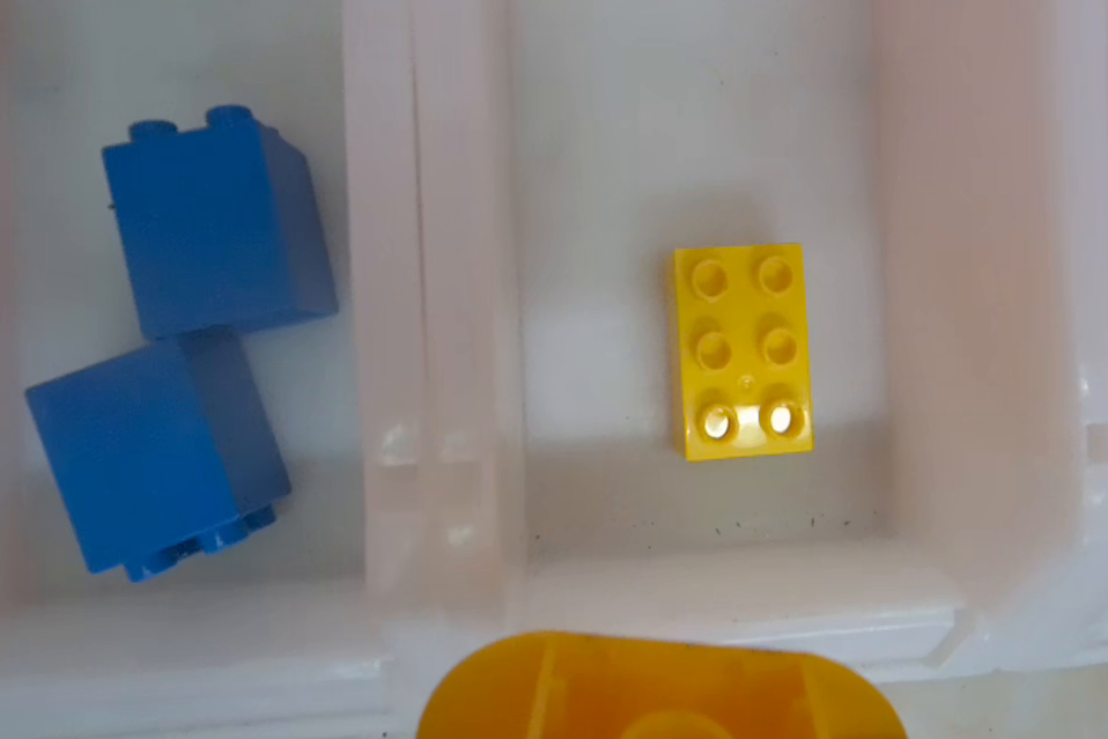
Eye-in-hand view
Facing the camera, which way do I nudge the blue lego near (156, 430) so it gets nearer the yellow lego near (741, 286), my left or right?
1) left 2) right
1
Which way must the camera pan, left or right, for the blue lego near (156, 430) to arrive at the middle of the frame?
1) right 2) left
2
